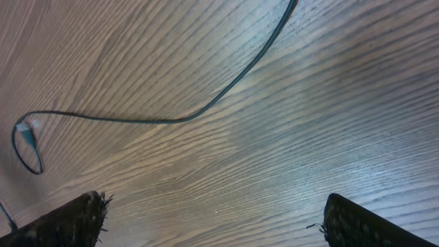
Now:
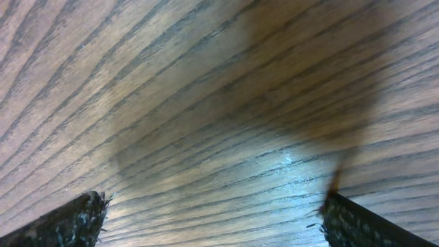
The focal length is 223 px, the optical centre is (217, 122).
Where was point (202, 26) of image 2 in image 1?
[150, 83]
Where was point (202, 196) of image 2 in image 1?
[158, 140]
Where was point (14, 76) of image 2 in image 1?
[100, 96]
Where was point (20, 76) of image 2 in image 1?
[102, 96]
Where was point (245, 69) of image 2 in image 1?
[163, 95]
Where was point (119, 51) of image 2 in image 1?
[130, 89]
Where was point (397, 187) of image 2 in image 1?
[213, 134]
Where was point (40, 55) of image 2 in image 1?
[109, 90]
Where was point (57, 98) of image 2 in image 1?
[113, 103]
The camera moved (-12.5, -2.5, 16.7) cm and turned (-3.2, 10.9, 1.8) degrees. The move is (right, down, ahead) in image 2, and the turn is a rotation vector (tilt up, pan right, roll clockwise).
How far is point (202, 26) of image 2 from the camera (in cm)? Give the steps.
In image 1: (150, 83)
Lens distortion: small
Corrected for the turn = (150, 83) rotated by (3.2, -10.9, -1.8) degrees = (98, 69)
Disparity in x = 98 - 202 = -104 px
Pixels from centre = 98 - 217 = -119 px
Depth = (focal length · move right - pixels from centre · move ahead) / disparity = (223 · (-12.5) - (-119) · 16.7) / (-104) = (-2787.5 - (-1987.3)) / (-104) = -800.2 / (-104) = 7.7 cm
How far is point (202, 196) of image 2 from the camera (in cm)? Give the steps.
In image 1: (158, 140)
Lens distortion: small
Corrected for the turn = (158, 140) rotated by (3.2, -10.9, -1.8) degrees = (110, 131)
Disparity in x = 110 - 202 = -92 px
Pixels from centre = 110 - 217 = -107 px
Depth = (focal length · move right - pixels from centre · move ahead) / disparity = (223 · (-12.5) - (-107) · 16.7) / (-92) = (-2787.5 - (-1786.9)) / (-92) = -1000.6 / (-92) = 10.9 cm
